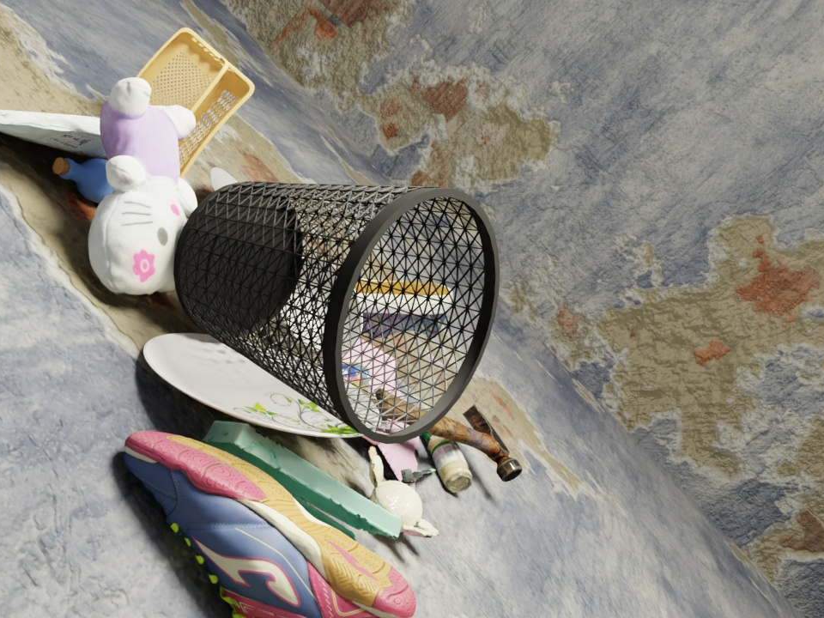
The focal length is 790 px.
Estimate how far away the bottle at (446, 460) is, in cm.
105.6
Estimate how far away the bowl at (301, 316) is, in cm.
98.2
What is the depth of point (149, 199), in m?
0.738
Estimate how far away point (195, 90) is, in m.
0.984
